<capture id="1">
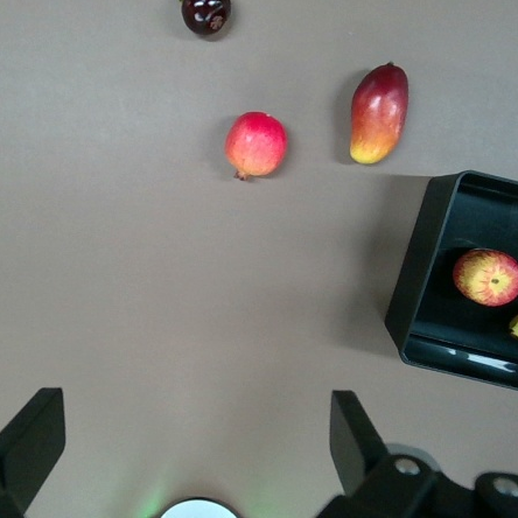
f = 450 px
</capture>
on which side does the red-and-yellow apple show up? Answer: Right
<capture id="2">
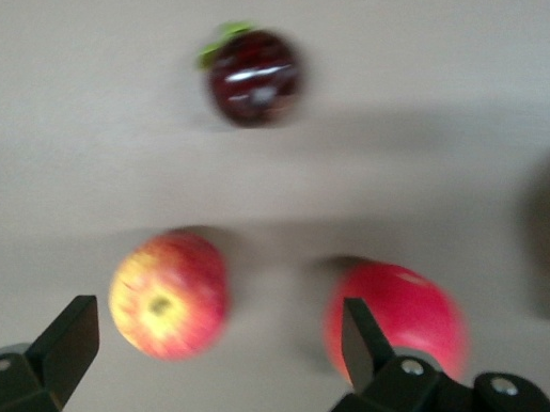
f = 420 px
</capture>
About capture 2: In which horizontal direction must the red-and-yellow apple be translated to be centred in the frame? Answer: Right
